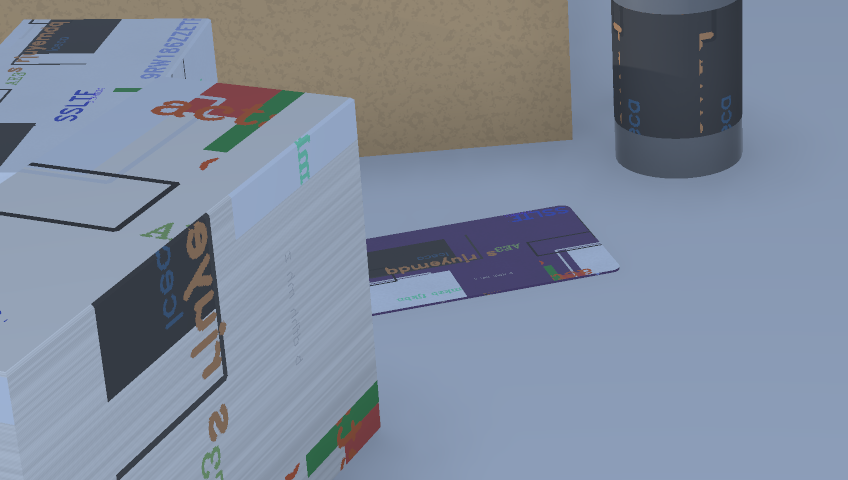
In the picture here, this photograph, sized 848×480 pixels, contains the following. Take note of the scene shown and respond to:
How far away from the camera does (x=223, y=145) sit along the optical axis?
544 mm

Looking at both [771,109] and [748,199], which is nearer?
[748,199]

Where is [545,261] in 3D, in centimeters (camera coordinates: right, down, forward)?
(3.9, 0.7, 70.0)

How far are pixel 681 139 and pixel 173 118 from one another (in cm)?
24.1

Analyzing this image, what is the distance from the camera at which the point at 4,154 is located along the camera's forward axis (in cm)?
61.0

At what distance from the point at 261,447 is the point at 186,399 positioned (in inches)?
1.69

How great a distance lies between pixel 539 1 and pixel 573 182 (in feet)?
0.218

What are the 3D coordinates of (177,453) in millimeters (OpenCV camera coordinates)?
(-58, 50, 508)

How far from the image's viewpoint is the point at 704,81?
0.740 m

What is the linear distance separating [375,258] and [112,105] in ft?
0.370

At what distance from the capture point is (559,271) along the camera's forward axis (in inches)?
27.26

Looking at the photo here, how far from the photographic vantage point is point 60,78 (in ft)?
2.176

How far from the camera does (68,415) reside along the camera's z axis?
463mm

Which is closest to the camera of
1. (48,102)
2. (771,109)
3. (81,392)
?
(81,392)

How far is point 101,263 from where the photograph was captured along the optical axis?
0.485m

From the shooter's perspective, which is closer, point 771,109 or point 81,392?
point 81,392

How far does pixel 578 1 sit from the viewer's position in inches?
36.62

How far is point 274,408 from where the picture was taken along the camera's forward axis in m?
0.550

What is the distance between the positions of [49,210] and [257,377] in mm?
67

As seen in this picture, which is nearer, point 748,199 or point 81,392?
point 81,392

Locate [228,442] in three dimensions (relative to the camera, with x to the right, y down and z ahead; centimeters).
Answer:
(-4.8, 4.9, 53.0)

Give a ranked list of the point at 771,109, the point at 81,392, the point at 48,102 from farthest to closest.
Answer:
the point at 771,109, the point at 48,102, the point at 81,392

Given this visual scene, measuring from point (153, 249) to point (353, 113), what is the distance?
9.6 centimetres
